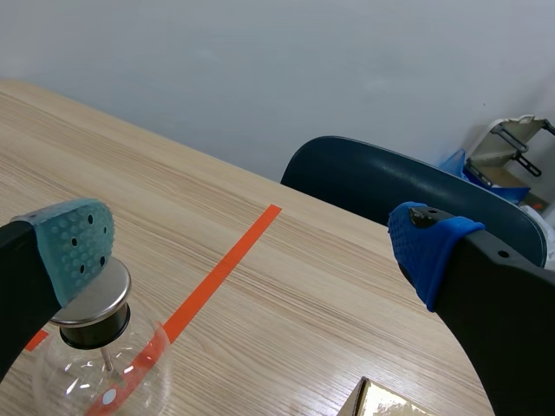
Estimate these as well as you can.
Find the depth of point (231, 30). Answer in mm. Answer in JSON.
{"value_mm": 882}
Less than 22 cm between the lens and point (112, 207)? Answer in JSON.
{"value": false}
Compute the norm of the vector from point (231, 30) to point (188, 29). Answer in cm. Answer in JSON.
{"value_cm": 11.5}
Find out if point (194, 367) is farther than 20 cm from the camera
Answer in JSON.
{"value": true}
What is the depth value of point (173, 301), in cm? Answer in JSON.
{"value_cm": 36.7}
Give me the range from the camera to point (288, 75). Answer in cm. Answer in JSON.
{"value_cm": 103.8}
